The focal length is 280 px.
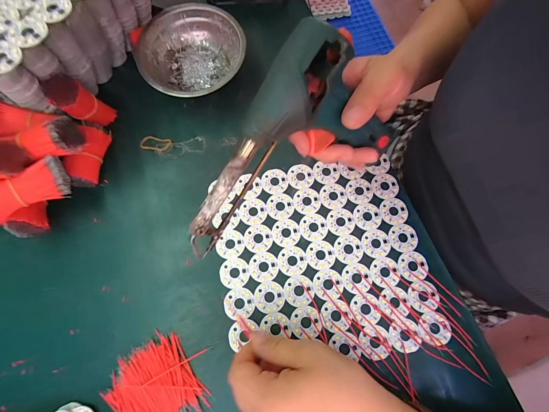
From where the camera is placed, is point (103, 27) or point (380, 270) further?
point (103, 27)

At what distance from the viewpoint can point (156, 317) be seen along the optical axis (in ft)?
0.905

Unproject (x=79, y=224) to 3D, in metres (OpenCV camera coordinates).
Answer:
(-0.212, 0.020, 0.301)

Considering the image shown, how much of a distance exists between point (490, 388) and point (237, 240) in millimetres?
276

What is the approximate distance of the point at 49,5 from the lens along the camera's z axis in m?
0.241

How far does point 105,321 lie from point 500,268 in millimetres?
361

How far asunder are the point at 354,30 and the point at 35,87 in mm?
1037

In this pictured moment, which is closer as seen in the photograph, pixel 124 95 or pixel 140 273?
pixel 140 273

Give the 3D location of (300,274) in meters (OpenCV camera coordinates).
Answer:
(0.027, 0.072, 0.288)

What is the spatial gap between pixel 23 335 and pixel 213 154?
0.263 m

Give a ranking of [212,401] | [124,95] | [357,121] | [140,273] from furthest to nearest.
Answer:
[124,95] > [140,273] > [212,401] > [357,121]

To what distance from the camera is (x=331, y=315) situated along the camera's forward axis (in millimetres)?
276

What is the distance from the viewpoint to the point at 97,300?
28.0 centimetres

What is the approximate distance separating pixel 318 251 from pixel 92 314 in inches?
9.35

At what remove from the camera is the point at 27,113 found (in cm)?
28.5

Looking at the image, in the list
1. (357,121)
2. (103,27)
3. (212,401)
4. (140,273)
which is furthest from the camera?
(103,27)

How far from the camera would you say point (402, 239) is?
0.985ft

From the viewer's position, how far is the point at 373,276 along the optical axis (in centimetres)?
28.8

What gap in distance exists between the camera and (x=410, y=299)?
0.282 m

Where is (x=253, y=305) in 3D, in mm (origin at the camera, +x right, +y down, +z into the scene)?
(-21, 100, 279)

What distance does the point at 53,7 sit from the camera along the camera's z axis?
0.242 meters

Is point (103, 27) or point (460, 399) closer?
point (460, 399)

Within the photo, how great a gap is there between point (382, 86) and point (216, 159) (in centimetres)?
19.6
